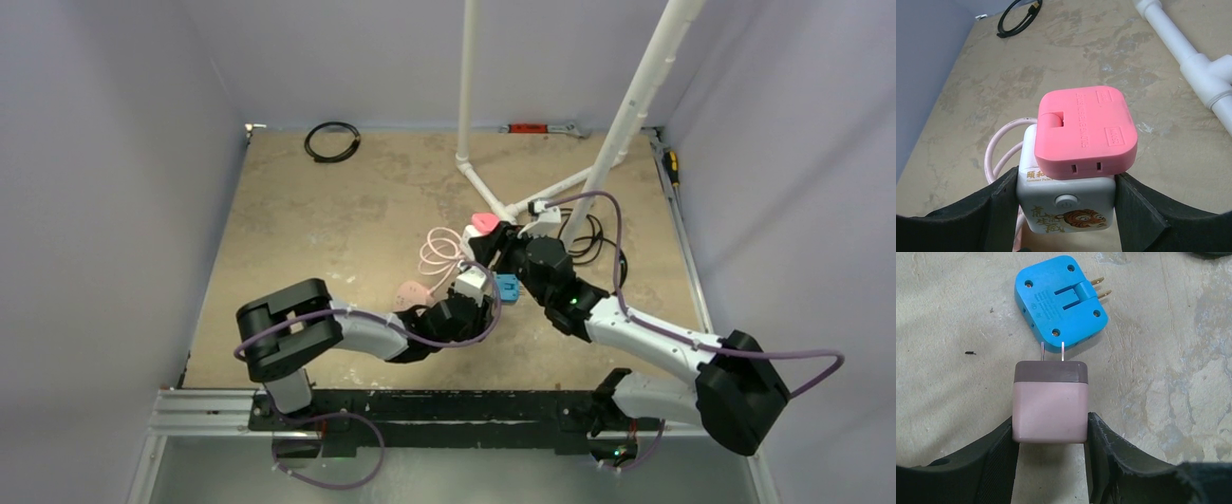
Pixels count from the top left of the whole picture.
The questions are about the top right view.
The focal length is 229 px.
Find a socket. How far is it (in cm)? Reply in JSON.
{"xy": [1085, 131], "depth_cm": 12.1}
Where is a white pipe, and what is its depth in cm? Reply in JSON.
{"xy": [1221, 89], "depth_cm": 24.7}
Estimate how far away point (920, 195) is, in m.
0.52
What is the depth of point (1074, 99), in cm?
14.0
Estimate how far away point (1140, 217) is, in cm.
9.3
